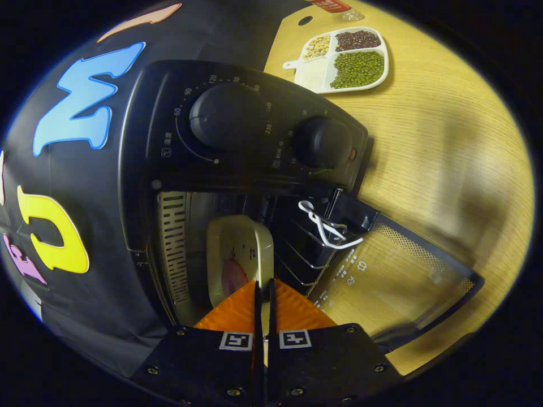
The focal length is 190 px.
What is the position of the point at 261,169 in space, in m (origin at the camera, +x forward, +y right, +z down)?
(0.102, -0.006, -0.022)

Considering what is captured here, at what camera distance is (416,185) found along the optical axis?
116 mm

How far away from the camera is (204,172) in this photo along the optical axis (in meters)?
0.086

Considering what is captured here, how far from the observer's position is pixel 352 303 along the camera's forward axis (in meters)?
0.151

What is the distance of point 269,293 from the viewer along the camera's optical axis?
0.404 ft

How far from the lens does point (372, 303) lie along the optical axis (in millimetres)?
133

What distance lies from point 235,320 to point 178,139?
0.369 feet

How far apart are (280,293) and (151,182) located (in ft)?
0.376

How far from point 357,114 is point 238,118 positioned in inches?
6.04

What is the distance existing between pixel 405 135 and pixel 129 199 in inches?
8.21

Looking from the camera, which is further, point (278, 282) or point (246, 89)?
point (278, 282)

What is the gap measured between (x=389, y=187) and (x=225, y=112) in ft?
0.487

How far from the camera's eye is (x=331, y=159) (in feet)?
0.355

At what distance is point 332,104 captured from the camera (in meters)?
0.106

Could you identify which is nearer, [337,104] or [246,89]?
[246,89]

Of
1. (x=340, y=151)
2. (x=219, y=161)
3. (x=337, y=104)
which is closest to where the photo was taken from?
(x=219, y=161)

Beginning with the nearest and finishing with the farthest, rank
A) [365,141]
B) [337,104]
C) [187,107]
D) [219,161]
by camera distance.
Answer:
[187,107], [219,161], [365,141], [337,104]

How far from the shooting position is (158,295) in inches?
4.13

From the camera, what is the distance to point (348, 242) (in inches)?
4.91

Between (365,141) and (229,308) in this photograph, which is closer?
(229,308)

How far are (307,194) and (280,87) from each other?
0.277ft

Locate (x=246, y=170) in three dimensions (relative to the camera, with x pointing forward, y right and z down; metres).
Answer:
(0.097, -0.014, -0.021)

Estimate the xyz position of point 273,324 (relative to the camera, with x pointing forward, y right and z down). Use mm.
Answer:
(77, 2, 73)
